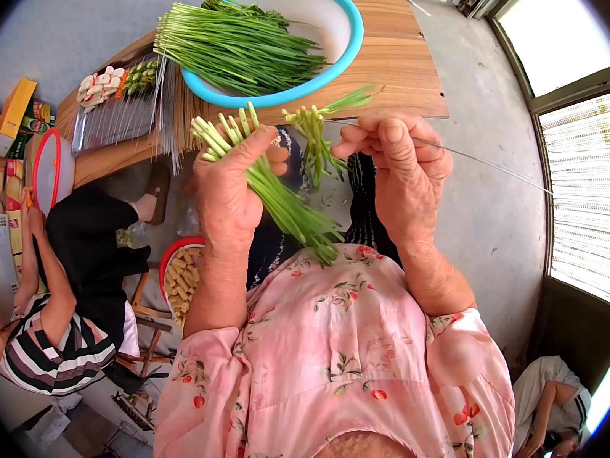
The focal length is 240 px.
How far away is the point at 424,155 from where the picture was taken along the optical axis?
0.151m

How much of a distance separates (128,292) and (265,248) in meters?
0.966

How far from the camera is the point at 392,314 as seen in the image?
0.239 m

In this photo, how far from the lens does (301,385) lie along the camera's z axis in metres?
0.180

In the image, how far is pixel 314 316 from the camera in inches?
10.30

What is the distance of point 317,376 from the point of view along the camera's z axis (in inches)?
7.74

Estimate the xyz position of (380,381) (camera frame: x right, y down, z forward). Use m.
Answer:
(0.074, 0.148, 0.184)

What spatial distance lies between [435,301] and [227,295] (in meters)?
0.245

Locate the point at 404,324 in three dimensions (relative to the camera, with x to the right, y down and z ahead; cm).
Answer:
(10.9, 10.5, 22.7)

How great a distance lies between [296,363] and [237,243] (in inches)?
5.19

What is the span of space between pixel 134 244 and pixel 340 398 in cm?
105.9

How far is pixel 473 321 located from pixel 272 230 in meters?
0.318

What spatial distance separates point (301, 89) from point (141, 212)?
2.380ft

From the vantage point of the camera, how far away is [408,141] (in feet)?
0.482

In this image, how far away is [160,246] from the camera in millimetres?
859

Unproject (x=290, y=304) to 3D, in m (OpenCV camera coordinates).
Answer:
(-0.018, 0.094, 0.282)

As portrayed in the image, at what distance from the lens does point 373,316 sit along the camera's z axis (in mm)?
244

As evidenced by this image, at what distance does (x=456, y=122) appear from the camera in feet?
2.235
